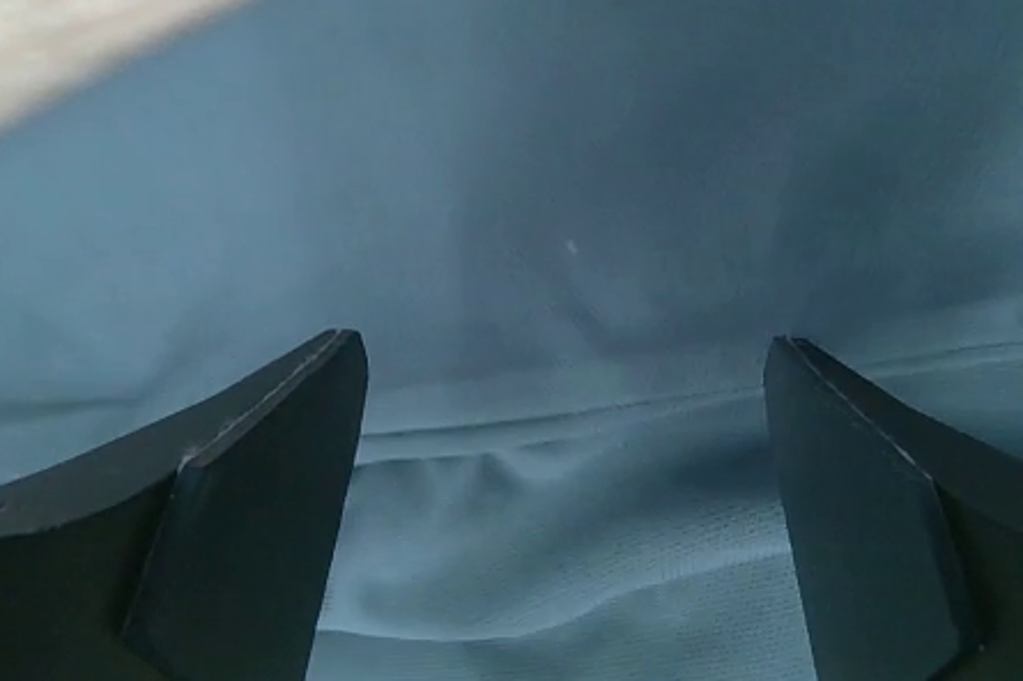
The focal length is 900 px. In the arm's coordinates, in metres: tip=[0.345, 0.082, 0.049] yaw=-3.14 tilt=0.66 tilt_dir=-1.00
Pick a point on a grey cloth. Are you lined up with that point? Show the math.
Grey cloth: pixel (890, 47)
Going straight down, the gripper lands at: (626, 287)
Error right in the picture ≈ 0.045 m
Error up in the picture ≈ 0.050 m
Picture right, in the arm's axes = (cos(yaw), sin(yaw)) = (cos(-3.14), sin(-3.14)) = (-1.000, -0.002)
Picture up, in the arm's axes = (-sin(yaw), cos(yaw)) = (0.002, -1.000)
Move = error right * picture right + error up * picture up = 0.045 * (-1.000, -0.002) + 0.050 * (0.002, -1.000) = (-0.045, -0.050) m
Target = tip + move = (0.345, 0.082) + (-0.045, -0.050) = (0.300, 0.032) m
Distance to move = sqrt((-0.045)^2 + (-0.050)^2) = 0.067 m
Lined up (within 0.02 m)? 0.067 >= 0.02, so no
